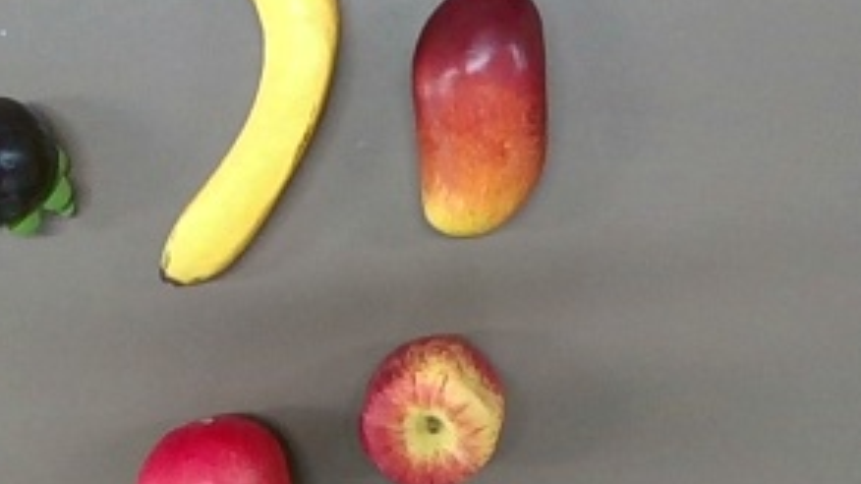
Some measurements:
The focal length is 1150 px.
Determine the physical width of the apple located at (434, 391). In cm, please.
7.1 centimeters.
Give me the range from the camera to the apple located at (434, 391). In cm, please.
53.7 centimeters.
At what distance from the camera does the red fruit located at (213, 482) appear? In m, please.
0.540 meters.
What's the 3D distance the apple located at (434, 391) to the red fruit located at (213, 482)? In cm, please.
11.3 centimeters.
